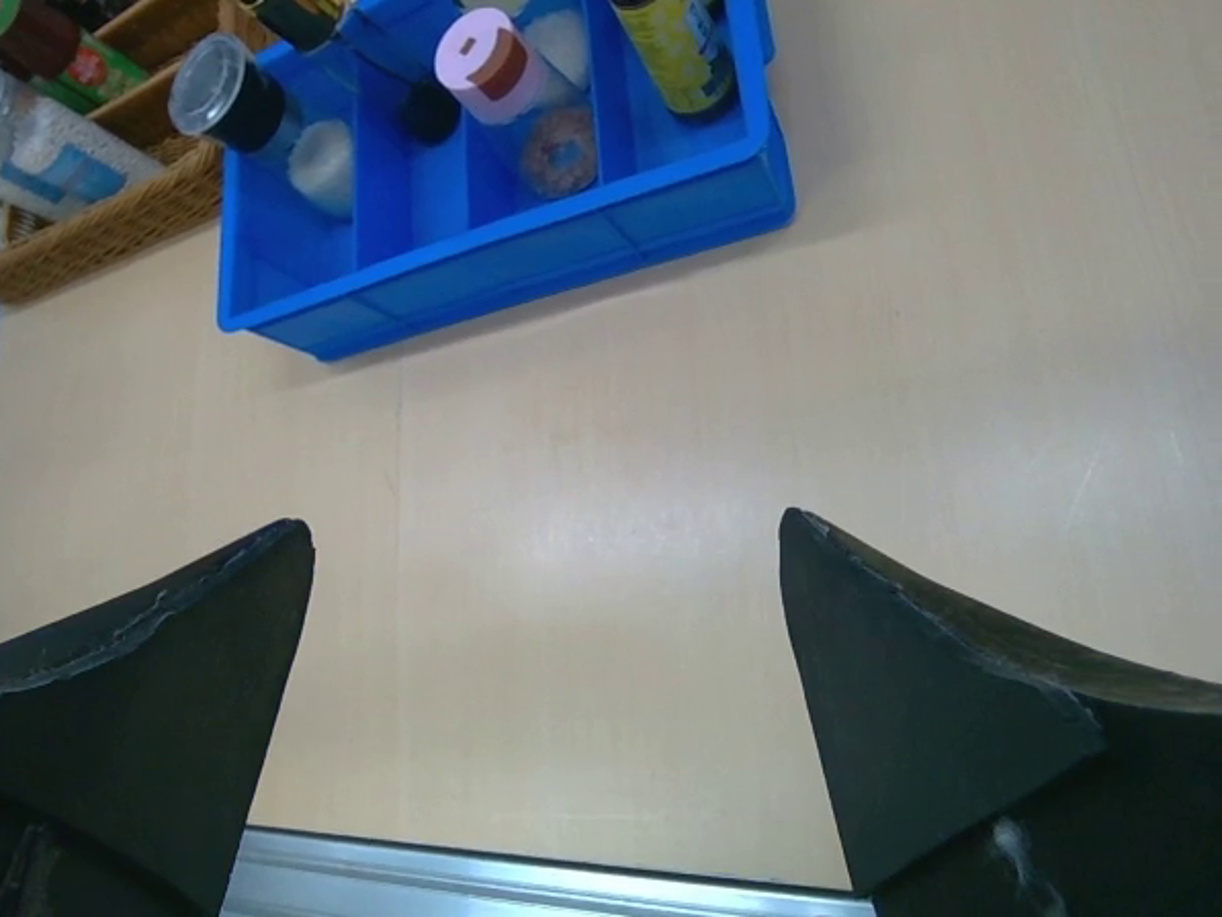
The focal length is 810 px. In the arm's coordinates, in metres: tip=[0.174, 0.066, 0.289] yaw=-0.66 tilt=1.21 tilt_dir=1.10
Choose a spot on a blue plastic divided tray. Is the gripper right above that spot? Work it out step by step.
Blue plastic divided tray: at (406, 277)
Where the gripper would land: (828, 617)
Gap right in the picture: about -0.192 m
Gap up in the picture: about 0.186 m
Picture right, in the arm's axes = (cos(yaw), sin(yaw)) = (cos(-0.66), sin(-0.66)) = (0.790, -0.613)
Picture up, in the arm's axes = (-sin(yaw), cos(yaw)) = (0.613, 0.790)
Move = gap right * picture right + gap up * picture up = -0.192 * (0.790, -0.613) + 0.186 * (0.613, 0.790) = (-0.038, 0.265) m
Target = tip + move = (0.174, 0.066) + (-0.038, 0.265) = (0.136, 0.331) m
Length of the move = sqrt((-0.038)^2 + 0.265^2) = 0.268 m
Lined up (within 0.02 m)? 0.268 >= 0.02, so no
